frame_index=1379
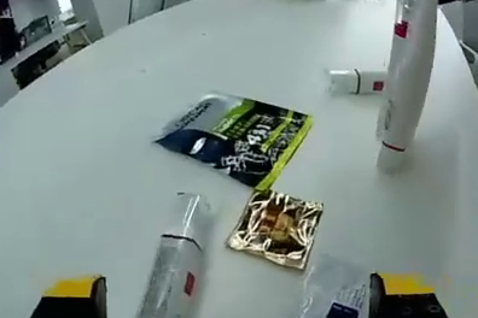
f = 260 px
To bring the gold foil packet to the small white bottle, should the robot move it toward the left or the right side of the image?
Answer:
left
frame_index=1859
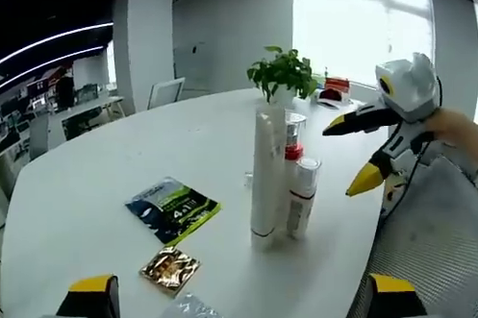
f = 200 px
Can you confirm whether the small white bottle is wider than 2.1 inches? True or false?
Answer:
false
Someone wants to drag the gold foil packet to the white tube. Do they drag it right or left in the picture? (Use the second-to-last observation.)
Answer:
right
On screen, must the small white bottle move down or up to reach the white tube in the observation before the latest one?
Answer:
up
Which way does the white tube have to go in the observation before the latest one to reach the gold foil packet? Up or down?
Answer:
down
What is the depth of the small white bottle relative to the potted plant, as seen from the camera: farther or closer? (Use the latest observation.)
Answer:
closer
